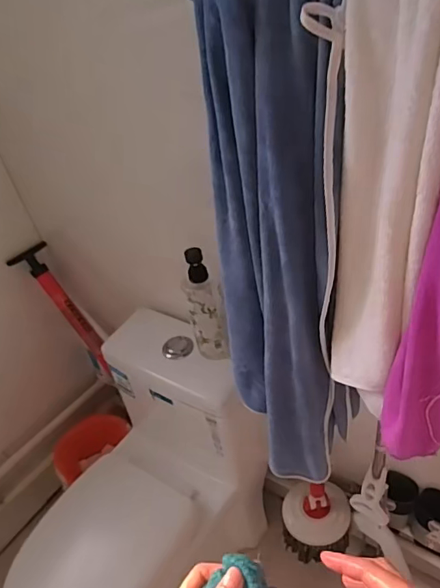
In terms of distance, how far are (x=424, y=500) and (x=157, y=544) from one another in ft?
2.034

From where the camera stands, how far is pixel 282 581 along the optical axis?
4.486 ft

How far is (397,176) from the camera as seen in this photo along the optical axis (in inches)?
15.31

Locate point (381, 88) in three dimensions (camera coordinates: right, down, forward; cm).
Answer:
(12.9, -16.1, 39.4)

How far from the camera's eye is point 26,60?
1388 millimetres

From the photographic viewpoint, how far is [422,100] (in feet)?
1.155

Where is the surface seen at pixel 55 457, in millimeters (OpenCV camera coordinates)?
(-498, 504, 1510)

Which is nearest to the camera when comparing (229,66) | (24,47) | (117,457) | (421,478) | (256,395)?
(229,66)

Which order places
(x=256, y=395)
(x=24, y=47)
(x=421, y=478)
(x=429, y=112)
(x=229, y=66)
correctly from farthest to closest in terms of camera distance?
1. (x=24, y=47)
2. (x=421, y=478)
3. (x=256, y=395)
4. (x=229, y=66)
5. (x=429, y=112)

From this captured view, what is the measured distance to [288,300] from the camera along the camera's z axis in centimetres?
57.8

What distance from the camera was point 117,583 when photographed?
105.5 centimetres

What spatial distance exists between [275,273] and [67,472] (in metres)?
1.230

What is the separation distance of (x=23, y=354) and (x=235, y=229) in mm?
1139

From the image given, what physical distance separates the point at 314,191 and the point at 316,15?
150 mm

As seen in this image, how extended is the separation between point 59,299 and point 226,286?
87.4cm

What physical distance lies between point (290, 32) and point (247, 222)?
7.64 inches

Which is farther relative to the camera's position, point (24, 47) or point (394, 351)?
point (24, 47)

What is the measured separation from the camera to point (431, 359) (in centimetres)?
44.3

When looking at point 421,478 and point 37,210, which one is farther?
point 37,210

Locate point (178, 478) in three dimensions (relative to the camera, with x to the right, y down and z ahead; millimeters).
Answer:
(-101, 447, 1164)

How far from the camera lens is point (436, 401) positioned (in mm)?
484

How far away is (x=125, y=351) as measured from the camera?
3.785 feet

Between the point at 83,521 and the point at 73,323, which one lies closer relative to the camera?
the point at 83,521
